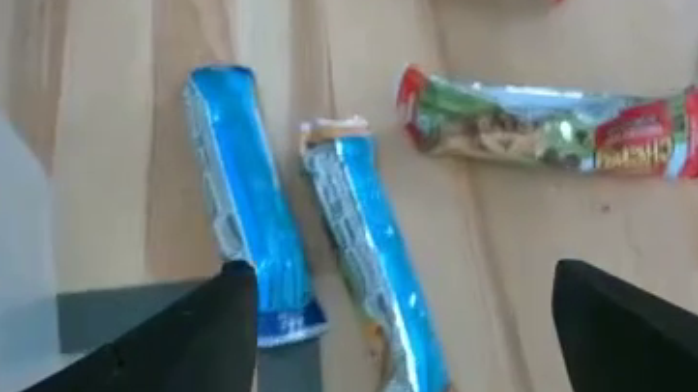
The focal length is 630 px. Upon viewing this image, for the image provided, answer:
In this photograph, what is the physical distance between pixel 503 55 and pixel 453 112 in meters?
0.06

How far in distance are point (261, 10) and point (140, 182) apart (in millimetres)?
105

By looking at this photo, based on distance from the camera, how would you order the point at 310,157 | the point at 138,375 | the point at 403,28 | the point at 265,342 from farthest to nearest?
1. the point at 403,28
2. the point at 310,157
3. the point at 265,342
4. the point at 138,375

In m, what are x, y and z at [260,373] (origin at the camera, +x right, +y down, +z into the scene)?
(-0.034, 0.068, 0.242)

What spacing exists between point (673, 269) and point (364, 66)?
0.16 meters

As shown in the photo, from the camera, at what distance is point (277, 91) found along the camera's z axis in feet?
0.96

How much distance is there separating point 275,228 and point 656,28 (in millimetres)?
206

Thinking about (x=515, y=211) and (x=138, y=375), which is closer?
(x=138, y=375)

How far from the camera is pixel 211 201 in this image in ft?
0.84

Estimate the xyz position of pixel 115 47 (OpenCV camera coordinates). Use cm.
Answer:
(-11.5, -7.3, 31.0)

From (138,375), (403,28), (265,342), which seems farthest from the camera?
(403,28)

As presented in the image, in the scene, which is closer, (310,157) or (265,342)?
(265,342)

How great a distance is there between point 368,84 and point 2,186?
0.17 metres

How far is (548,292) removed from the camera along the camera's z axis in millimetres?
249

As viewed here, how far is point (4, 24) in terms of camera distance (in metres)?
0.32

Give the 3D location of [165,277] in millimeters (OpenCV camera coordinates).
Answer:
(-75, 33, 260)

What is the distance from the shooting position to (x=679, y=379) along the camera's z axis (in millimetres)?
72

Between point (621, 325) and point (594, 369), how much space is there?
0.01m

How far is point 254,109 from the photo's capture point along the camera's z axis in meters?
0.27

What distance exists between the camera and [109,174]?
11.05 inches

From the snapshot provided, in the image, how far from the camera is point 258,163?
25.7cm

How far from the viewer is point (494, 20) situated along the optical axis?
0.998 ft
